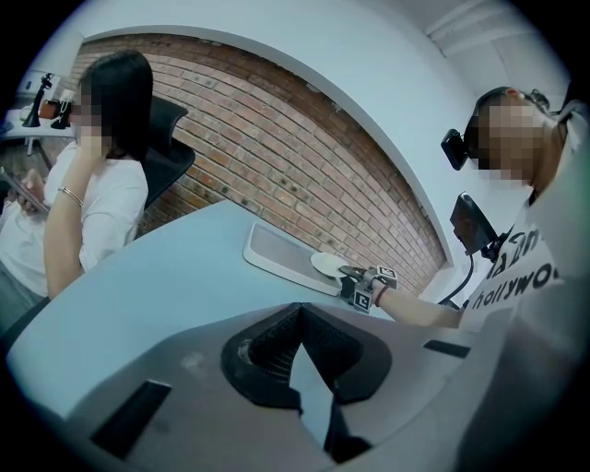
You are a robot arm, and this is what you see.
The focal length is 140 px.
Q1. What's the camera's distance to the point @ (327, 264), in centimeters?
A1. 48.3

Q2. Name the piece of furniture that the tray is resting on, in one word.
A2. Table

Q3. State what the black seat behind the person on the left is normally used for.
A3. It is normally used for sitting on.

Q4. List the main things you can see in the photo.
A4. Two people, a table, a tray, a chair, a brick wall

